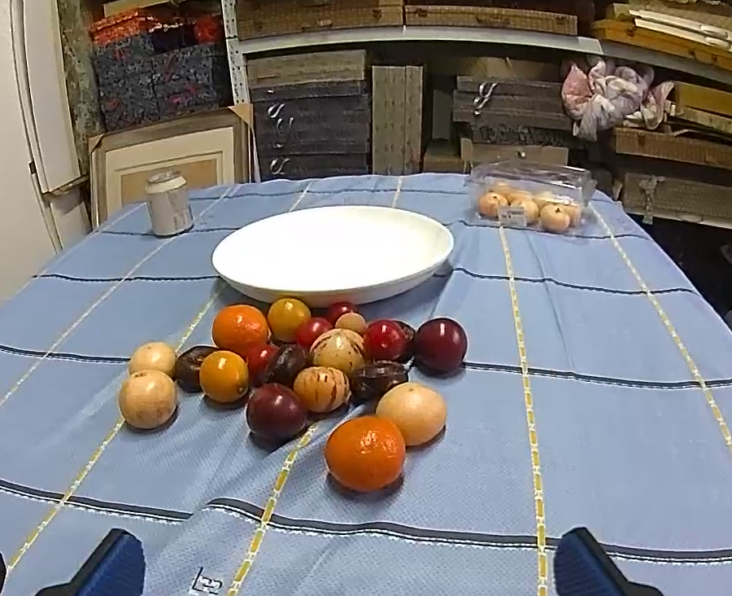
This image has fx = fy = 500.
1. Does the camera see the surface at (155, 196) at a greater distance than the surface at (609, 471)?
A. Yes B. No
A.
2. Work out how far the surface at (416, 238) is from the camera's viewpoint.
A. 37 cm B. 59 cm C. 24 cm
B.
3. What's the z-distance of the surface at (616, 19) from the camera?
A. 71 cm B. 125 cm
B.
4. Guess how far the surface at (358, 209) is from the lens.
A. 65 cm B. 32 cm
A.
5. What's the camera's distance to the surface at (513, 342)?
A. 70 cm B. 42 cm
B.
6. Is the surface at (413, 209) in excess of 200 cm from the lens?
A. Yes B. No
B.
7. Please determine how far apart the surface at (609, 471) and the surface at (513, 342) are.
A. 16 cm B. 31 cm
A.
